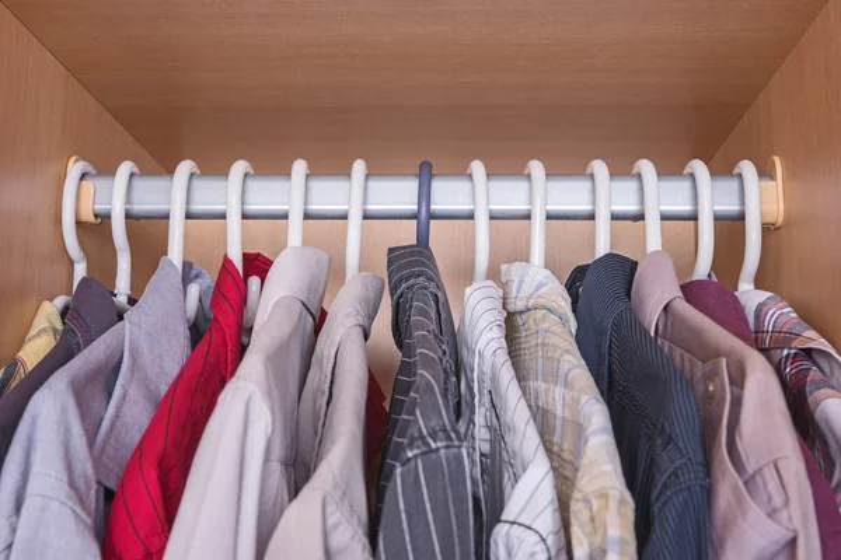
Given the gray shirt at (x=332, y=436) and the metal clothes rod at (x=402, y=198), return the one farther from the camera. the metal clothes rod
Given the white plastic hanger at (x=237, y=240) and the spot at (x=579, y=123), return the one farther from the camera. the spot at (x=579, y=123)
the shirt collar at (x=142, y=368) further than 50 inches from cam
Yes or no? no
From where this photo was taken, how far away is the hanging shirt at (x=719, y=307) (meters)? approx. 0.784 meters
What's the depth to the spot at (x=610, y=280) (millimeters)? approx. 791 millimeters
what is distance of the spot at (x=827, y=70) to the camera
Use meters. approx. 0.825 meters
